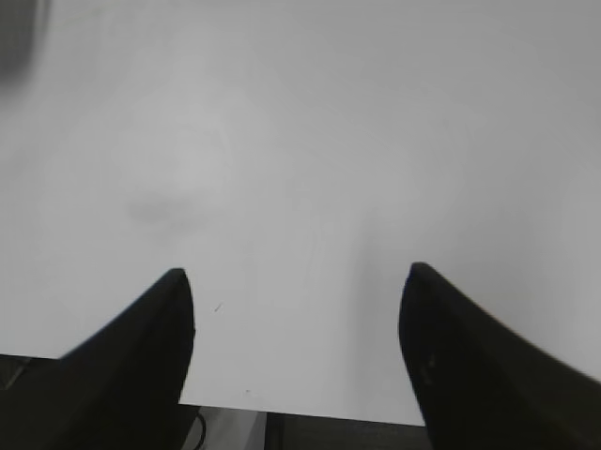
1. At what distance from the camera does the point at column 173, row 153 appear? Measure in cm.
32.2 centimetres
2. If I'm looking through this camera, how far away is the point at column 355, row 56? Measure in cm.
30.8 centimetres
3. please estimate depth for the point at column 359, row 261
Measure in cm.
31.6 centimetres
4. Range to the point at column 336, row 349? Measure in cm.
32.0 centimetres
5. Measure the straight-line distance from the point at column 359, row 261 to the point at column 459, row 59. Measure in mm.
149 millimetres
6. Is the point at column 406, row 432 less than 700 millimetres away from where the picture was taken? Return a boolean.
True
